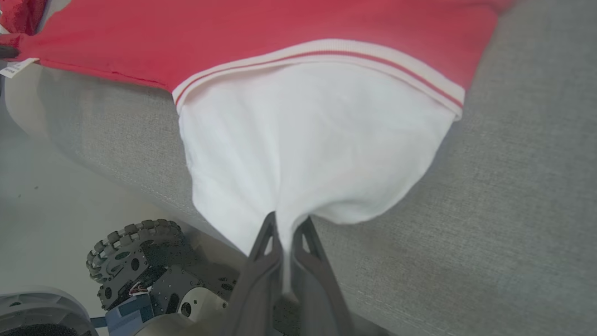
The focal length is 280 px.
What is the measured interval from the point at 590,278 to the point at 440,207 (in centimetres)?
6.7

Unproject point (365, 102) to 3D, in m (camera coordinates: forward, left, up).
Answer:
(0.138, -0.033, 0.032)

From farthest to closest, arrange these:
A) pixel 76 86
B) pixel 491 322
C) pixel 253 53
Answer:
1. pixel 76 86
2. pixel 253 53
3. pixel 491 322

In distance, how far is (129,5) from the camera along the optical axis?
9.91 inches

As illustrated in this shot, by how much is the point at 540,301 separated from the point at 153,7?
1.093ft

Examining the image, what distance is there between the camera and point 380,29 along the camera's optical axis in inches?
5.71

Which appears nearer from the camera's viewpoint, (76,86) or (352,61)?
(352,61)

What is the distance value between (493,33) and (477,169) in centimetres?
7.1

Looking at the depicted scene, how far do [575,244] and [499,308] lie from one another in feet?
0.144

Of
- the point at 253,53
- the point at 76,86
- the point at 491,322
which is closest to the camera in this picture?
the point at 491,322

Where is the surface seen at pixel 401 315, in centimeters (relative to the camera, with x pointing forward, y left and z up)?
(14.8, -5.4, -7.8)

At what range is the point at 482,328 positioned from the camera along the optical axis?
0.444 ft

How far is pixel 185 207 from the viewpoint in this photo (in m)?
0.209

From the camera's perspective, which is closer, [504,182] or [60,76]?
[504,182]

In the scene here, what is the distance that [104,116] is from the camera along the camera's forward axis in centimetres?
25.6

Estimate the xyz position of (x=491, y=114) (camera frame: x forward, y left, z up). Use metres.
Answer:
(0.142, -0.096, 0.027)

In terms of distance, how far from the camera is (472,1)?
14.3 centimetres

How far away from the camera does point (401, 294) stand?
14.9cm

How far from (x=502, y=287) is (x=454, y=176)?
2.21 inches

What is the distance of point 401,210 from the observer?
15.3cm

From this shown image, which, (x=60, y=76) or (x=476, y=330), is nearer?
(x=476, y=330)

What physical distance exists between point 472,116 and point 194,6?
0.212 meters

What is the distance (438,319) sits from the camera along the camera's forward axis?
14.3 cm
